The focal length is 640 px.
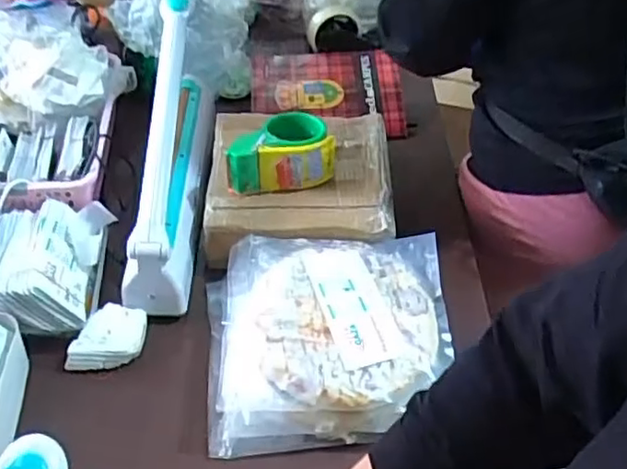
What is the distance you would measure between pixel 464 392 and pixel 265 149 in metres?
0.440

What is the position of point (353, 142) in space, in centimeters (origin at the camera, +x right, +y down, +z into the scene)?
(5.5, -12.8, 89.8)

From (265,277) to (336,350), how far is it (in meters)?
0.124

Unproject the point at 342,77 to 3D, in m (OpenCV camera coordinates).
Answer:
(0.048, -0.265, 1.083)

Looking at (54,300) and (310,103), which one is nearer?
(54,300)

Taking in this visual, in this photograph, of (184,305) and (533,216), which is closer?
(184,305)

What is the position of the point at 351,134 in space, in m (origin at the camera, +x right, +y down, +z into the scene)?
(0.053, -0.140, 0.902)

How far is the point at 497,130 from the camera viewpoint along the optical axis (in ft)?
2.796

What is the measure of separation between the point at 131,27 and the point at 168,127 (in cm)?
21.3

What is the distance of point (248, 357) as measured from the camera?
65.5cm

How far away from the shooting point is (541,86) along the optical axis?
0.738 meters

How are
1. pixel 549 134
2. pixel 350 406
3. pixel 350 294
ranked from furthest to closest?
pixel 549 134 → pixel 350 294 → pixel 350 406

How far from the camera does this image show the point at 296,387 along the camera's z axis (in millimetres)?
638

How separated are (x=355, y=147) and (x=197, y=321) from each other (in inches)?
12.74

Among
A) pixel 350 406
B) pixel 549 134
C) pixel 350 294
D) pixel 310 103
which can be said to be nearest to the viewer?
pixel 350 406

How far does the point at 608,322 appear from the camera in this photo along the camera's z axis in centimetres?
32.2

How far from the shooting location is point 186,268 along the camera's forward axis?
750 mm

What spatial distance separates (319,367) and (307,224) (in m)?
0.200

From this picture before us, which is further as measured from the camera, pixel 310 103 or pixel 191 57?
pixel 310 103

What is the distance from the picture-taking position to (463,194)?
0.969 meters

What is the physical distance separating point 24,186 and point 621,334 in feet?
2.266

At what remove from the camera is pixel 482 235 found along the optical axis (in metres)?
0.962

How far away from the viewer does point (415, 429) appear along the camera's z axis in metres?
0.421
